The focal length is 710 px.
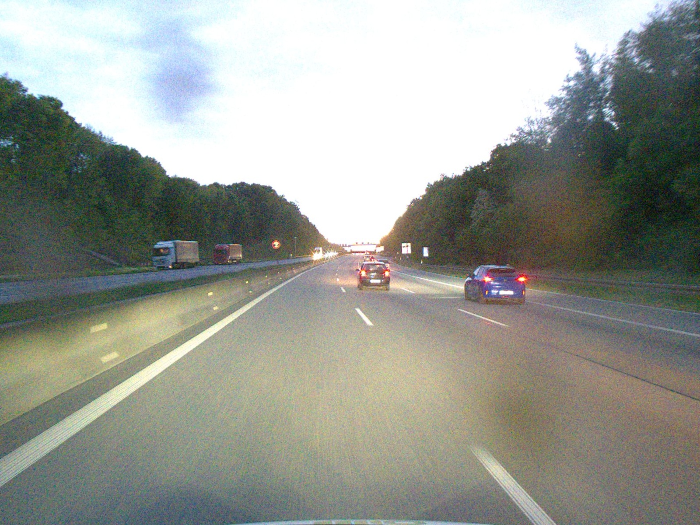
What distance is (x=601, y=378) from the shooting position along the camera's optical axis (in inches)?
385

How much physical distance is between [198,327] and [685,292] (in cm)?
1841

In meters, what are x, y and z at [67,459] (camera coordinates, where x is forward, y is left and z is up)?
(5.40, 2.18, -1.45)

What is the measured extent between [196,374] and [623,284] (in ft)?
84.2

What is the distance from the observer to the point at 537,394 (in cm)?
835

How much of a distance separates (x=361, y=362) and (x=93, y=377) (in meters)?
4.01

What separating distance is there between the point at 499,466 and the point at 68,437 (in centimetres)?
365

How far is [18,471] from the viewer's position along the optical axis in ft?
16.5

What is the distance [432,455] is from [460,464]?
0.32m

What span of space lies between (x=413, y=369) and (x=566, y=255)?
51.3 m

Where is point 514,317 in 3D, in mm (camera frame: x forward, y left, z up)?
(20385, -4711, -1504)

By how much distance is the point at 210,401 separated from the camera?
762cm

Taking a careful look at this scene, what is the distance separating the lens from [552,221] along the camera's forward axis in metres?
72.9

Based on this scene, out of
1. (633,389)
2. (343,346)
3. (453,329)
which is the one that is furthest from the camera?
(453,329)

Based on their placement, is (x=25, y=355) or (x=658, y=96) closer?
(x=25, y=355)

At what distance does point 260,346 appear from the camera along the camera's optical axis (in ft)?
42.1

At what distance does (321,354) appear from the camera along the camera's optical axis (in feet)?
38.9

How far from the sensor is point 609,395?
8.50 m

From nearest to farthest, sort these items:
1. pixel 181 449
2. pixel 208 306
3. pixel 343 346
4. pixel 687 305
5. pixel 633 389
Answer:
1. pixel 181 449
2. pixel 633 389
3. pixel 343 346
4. pixel 208 306
5. pixel 687 305

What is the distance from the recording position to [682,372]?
10466 mm

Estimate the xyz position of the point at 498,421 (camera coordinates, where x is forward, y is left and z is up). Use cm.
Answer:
(698, -146, -148)

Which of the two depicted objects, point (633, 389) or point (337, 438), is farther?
point (633, 389)

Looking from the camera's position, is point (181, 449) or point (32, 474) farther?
point (181, 449)
